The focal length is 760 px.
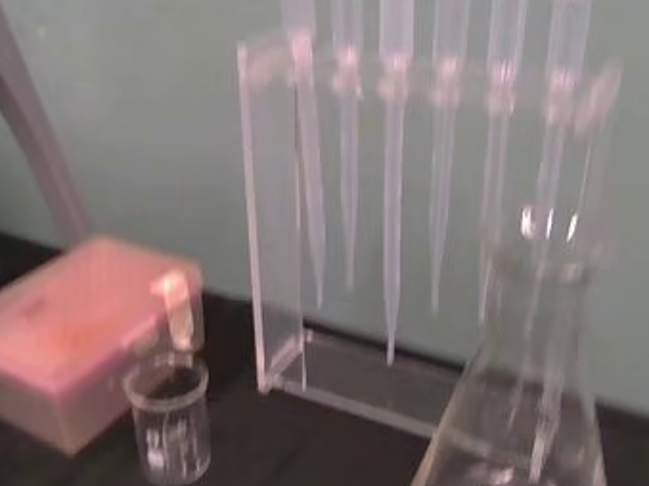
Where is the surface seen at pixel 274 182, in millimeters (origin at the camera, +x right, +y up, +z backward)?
(-25, 30, -378)

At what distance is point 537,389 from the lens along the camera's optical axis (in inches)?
11.01

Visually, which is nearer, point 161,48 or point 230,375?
point 230,375

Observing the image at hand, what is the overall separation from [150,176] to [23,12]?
236 millimetres

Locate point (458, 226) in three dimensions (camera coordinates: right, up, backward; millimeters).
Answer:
(116, 14, -667)

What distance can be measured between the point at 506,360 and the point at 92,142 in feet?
2.33

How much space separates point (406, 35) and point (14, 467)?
281mm

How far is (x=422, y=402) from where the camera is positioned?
40.3cm

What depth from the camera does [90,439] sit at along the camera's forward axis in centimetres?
38.5

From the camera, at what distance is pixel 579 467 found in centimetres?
29.4

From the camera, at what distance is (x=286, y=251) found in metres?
0.41

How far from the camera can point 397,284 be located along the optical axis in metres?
0.39

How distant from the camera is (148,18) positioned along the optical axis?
0.76 metres

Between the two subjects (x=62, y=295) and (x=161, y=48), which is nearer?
(x=62, y=295)

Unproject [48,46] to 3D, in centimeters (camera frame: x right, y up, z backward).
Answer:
(-31.5, 22.4, -84.4)

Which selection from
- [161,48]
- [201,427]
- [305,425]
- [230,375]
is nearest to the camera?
[201,427]

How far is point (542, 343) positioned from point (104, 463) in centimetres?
22.7

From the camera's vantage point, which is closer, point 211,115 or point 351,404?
point 351,404

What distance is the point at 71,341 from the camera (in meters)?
0.37

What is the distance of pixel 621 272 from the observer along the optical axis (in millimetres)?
646

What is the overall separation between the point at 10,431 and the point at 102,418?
0.05m

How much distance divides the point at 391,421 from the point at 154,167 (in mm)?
540

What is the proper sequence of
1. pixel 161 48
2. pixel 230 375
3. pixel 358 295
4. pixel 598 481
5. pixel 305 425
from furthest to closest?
pixel 161 48 → pixel 358 295 → pixel 230 375 → pixel 305 425 → pixel 598 481
